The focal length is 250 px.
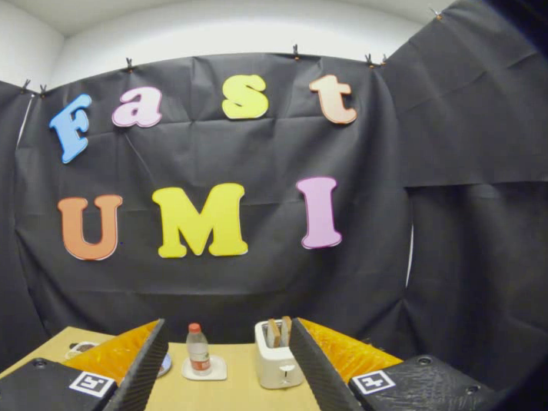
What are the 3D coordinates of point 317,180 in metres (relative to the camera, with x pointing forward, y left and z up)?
(0.913, -0.162, 0.105)

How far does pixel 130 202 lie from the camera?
84.9cm

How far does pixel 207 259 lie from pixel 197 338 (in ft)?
1.24

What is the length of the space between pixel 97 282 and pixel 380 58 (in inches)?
72.13

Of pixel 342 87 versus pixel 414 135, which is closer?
pixel 414 135

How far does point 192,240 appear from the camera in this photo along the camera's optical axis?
859mm

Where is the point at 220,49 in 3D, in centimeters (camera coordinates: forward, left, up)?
(107.3, 24.2, 99.1)

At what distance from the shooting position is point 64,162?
0.82 m

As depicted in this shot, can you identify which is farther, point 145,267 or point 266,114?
point 266,114

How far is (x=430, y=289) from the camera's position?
706mm

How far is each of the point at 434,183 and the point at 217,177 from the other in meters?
0.80

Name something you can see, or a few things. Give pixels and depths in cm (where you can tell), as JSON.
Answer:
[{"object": "small bottle", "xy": [197, 348], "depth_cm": 51.2}, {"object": "white toaster", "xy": [276, 361], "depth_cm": 45.2}, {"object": "wooden table", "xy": [235, 407]}]

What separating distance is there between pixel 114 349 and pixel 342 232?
2.930 feet

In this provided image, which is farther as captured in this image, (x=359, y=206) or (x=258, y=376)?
(x=359, y=206)

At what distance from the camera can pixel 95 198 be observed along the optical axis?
2.718 feet

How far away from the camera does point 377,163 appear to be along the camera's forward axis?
0.93 meters

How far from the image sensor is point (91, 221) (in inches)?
31.88

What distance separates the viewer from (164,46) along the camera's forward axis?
106.0 centimetres
